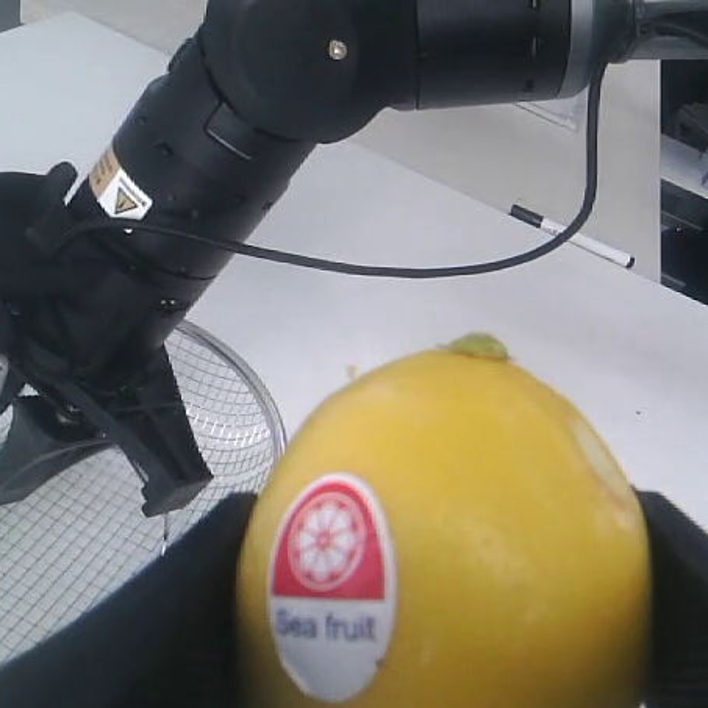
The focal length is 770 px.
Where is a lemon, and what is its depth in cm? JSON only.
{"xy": [444, 585], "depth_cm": 8.3}
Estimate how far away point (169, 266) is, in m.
0.271
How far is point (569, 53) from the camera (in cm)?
25.3
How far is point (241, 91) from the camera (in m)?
0.236
